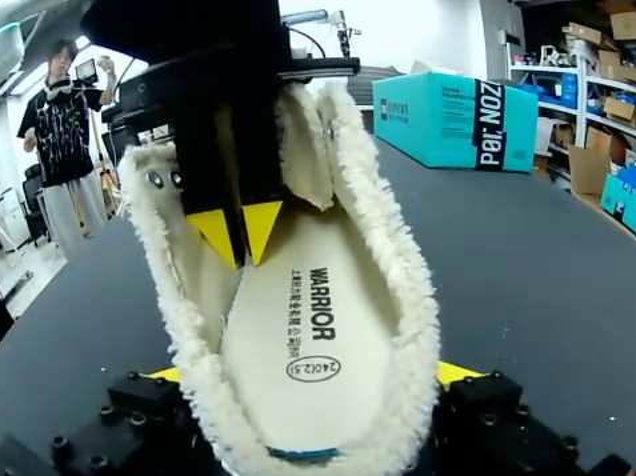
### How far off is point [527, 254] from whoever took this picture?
0.176 meters.

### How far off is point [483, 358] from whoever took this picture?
0.104 meters.

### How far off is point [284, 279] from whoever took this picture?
0.125 meters.

